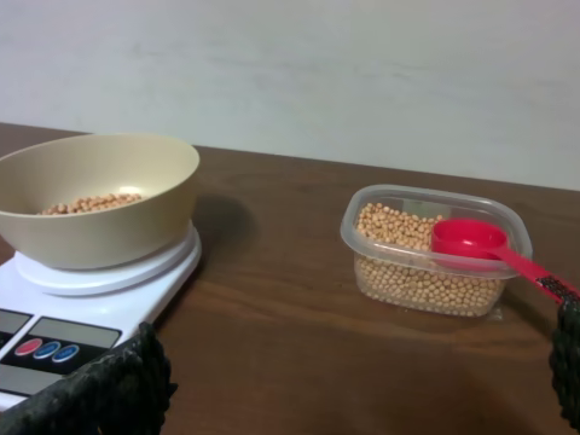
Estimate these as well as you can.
Am I to the right of the red plastic scoop, meaning I should slide left?
No.
my fingertips and the white scale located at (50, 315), less than 14 cm apart?
No.
How far in front of the end effector tip, along its axis, is the red plastic scoop? Use cm. Reply in plain English.
For the fingertips to be even with the red plastic scoop, the arm must advance 23.5 cm.
